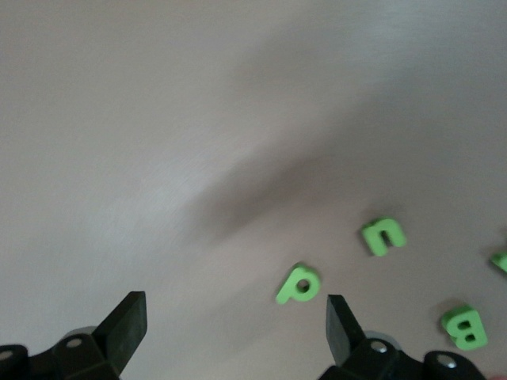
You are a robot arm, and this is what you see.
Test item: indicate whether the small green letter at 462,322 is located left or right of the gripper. right
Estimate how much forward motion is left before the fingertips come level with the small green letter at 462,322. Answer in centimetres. 6.7
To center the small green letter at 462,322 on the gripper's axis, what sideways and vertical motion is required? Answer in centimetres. right 16.9, down 4.3
